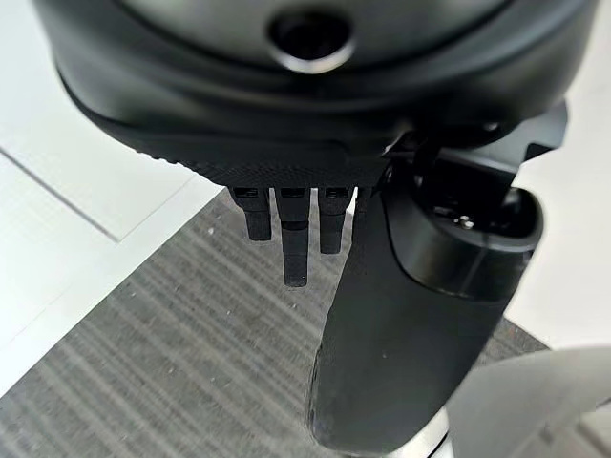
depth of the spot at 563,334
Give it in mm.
524 mm
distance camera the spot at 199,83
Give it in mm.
48 mm
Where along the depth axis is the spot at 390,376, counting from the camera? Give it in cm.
7.5 cm
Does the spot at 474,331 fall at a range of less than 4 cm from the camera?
no
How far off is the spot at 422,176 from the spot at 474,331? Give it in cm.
3.5 cm
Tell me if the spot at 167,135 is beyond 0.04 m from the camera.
yes
